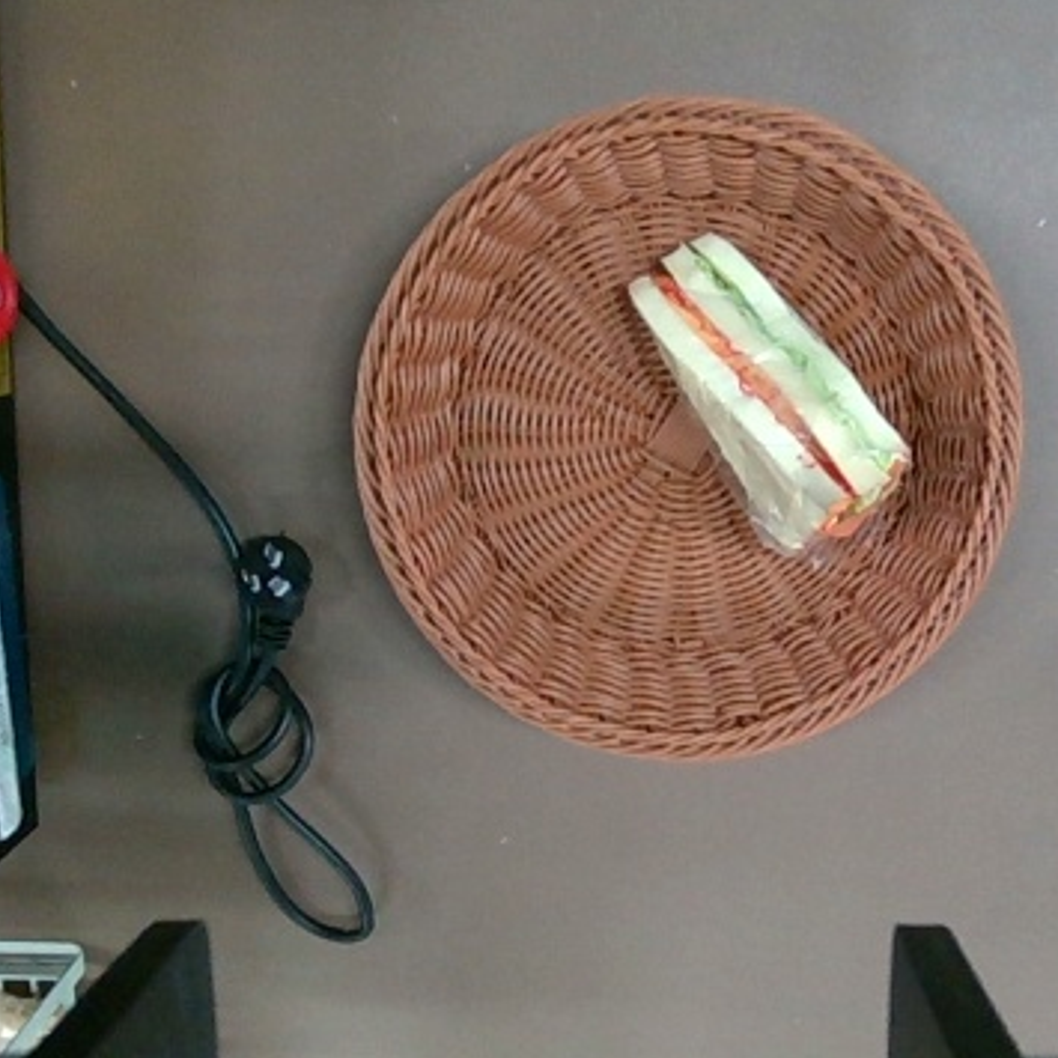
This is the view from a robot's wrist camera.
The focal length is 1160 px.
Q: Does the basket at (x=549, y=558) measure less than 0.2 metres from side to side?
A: no
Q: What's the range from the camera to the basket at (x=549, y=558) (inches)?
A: Somewhere near 22.2 inches.
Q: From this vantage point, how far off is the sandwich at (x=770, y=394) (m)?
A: 0.459 metres.
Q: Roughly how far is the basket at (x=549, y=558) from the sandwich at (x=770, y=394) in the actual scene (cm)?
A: It's about 15.5 centimetres.
